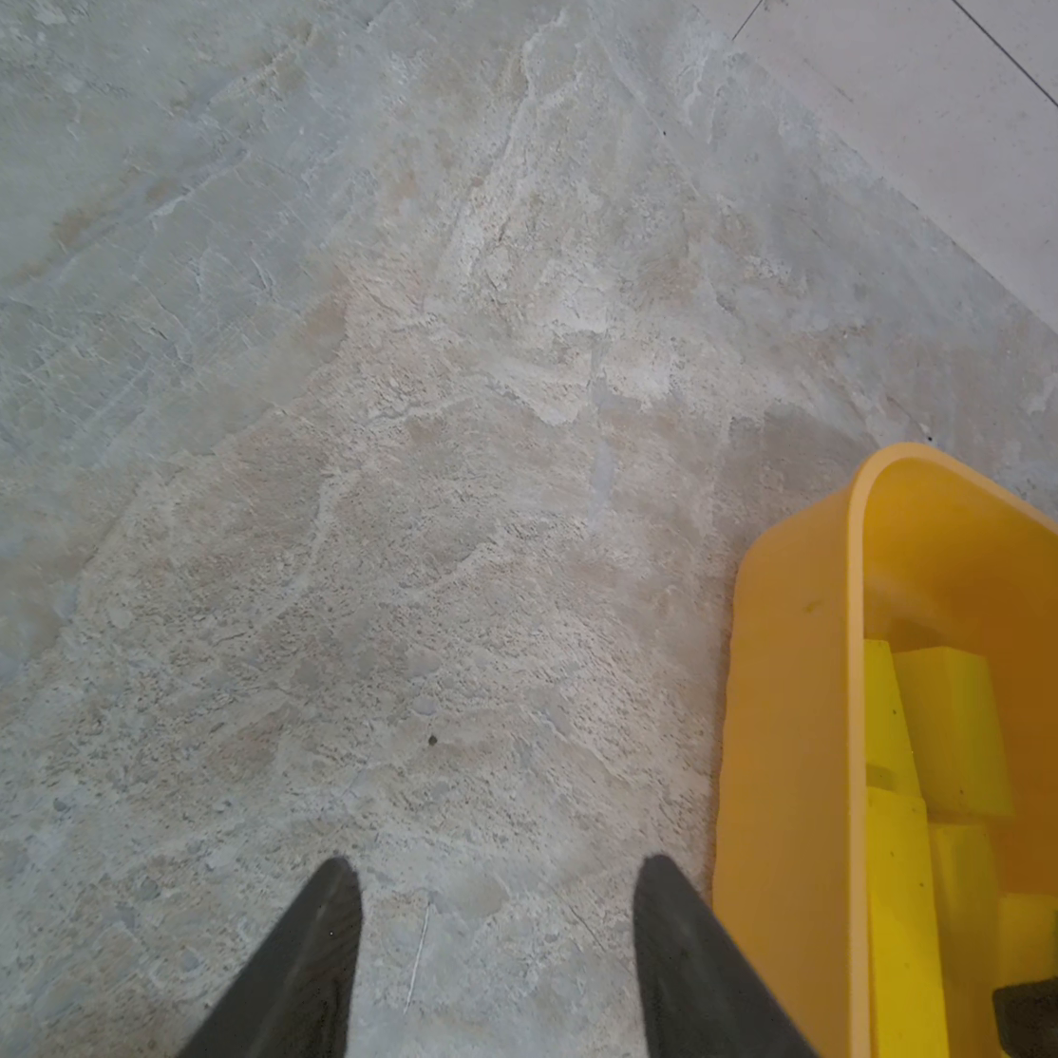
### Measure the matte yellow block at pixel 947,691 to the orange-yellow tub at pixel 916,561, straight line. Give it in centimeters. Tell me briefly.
Best guess: 5.3 cm.

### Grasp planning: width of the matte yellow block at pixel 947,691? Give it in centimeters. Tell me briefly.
Around 3.6 cm, I'd say.

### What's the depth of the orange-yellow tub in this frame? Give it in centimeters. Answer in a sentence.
The orange-yellow tub sits about 26.9 cm away.

